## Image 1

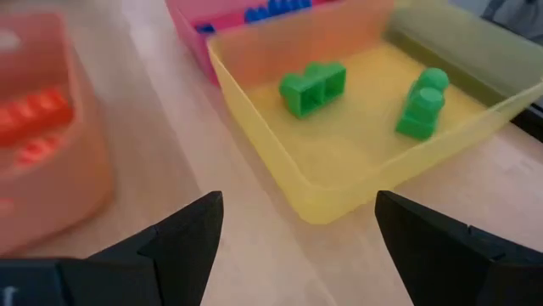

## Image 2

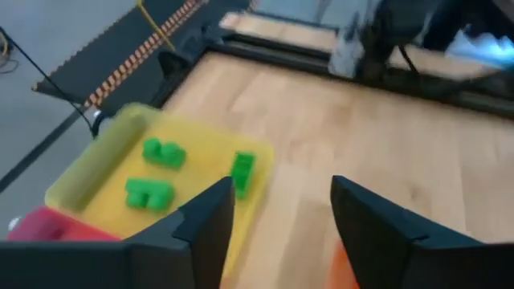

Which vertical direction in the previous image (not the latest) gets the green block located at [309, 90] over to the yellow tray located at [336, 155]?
down
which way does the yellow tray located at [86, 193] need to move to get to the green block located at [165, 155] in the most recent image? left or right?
right
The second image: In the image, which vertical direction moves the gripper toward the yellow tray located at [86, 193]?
down
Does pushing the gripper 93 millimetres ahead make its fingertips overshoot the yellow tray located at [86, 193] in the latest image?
no
